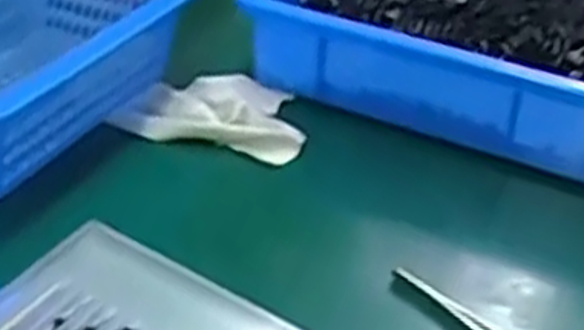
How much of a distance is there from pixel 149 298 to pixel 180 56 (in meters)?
0.62

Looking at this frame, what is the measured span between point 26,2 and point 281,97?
18.7 cm

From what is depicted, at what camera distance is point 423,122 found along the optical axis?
61.1 cm

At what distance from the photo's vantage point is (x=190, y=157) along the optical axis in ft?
1.95

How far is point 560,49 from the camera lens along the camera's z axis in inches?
24.45

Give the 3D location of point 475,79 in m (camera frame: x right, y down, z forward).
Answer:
(0.102, -0.048, 0.562)

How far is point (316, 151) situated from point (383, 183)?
1.74 inches

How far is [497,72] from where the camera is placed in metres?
0.56

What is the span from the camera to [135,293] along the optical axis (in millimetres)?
371

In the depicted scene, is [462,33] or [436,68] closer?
[436,68]

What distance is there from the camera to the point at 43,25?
67.7 centimetres

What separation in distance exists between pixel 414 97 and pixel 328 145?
5.8cm

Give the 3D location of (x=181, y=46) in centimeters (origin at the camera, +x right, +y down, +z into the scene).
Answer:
(-10.6, -11.3, 97.5)

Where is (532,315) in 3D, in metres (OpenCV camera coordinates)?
(0.114, 0.071, 0.479)

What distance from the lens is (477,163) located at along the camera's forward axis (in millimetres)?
606

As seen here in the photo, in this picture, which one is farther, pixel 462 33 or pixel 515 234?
pixel 462 33

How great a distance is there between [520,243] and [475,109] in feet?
0.27

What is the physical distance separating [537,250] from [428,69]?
0.394 feet

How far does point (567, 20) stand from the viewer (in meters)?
0.65

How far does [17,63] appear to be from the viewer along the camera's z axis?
2.218 feet
